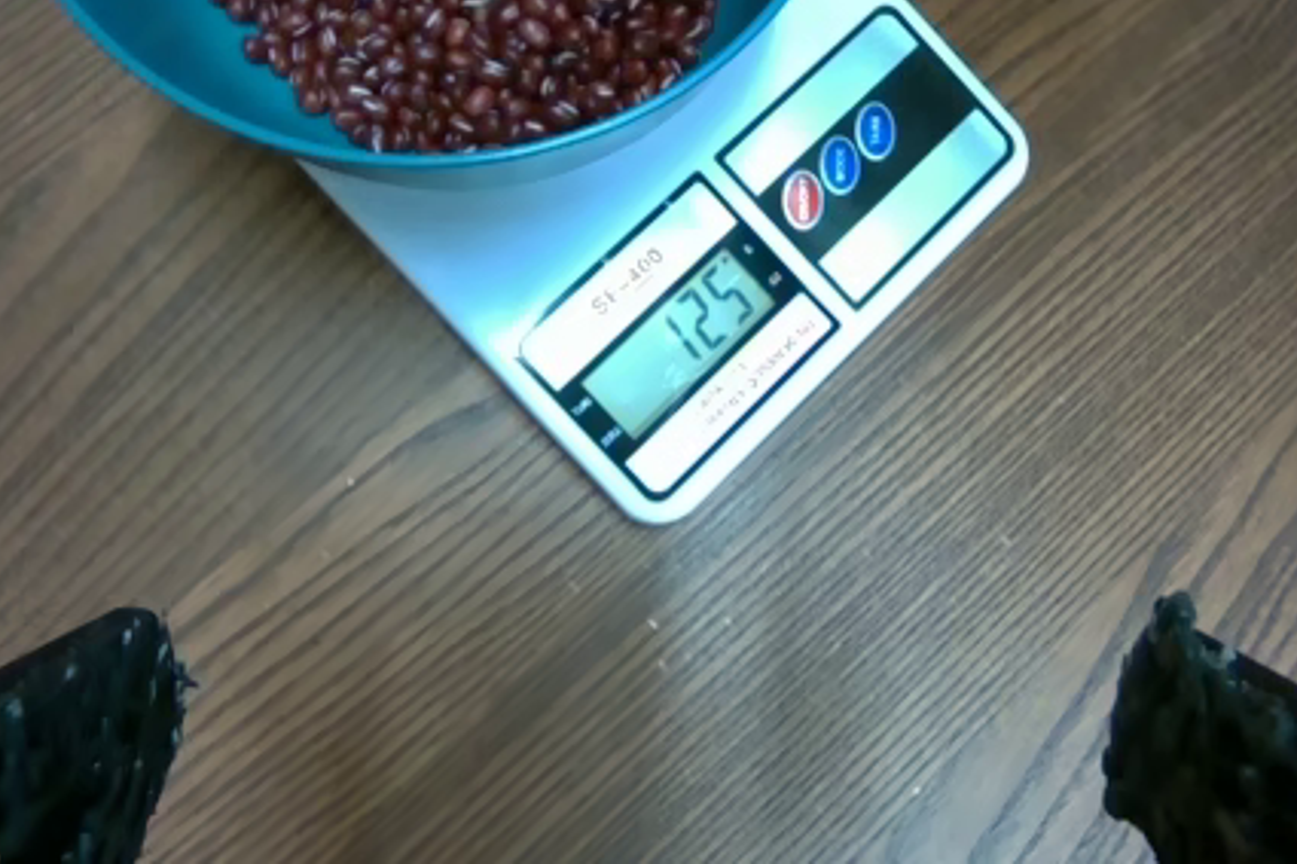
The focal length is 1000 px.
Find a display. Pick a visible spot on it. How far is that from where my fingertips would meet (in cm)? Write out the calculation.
Where the fingertips would meet: at (654, 669), depth ≈ 9.5 cm
Display: at (697, 328), depth ≈ 26.0 cm
Ahead = object depth − fingertip depth = 26.0 − 9.5 = 16.5 cm
Right of the fingertips ≈ 0.9 cm
Down from the fingertips ≈ -3.1 cm
Distance = √(ahead² + right² + down²) = √(16.5² + 0.9² + (-3.1)²) = 16.8 cm
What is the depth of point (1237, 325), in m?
0.288
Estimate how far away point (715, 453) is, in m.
0.255
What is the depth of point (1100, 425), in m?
0.279
